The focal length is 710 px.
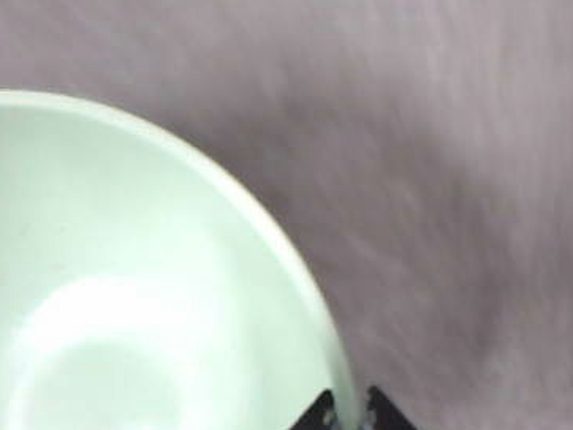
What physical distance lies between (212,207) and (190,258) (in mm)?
19

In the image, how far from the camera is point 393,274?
0.198m

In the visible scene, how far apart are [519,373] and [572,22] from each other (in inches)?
3.91

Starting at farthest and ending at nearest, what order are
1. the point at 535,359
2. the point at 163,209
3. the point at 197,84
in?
the point at 197,84, the point at 535,359, the point at 163,209

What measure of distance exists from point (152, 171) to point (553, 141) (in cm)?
10.9

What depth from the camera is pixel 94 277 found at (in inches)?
6.93

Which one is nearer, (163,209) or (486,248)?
(163,209)

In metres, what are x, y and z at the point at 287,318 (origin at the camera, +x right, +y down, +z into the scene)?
(0.000, 0.022, 0.150)

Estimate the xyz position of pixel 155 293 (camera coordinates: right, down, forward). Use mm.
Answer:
(-31, 19, 174)

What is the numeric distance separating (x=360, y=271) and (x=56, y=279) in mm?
80

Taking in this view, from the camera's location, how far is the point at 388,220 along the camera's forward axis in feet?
0.663

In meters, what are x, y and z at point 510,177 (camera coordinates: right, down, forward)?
(0.062, -0.010, 0.194)

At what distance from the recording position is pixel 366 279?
0.200 meters

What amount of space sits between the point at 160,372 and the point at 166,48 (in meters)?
0.110

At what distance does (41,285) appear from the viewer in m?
0.177

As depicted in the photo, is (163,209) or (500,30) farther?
(500,30)

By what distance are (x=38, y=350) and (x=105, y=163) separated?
5.4 cm

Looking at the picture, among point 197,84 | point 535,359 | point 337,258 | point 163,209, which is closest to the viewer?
point 163,209

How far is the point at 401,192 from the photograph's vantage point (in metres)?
0.203

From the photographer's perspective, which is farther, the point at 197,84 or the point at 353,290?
the point at 197,84

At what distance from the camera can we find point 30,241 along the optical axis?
0.562ft

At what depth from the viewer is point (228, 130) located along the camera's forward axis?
0.735 feet

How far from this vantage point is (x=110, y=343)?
0.178 meters
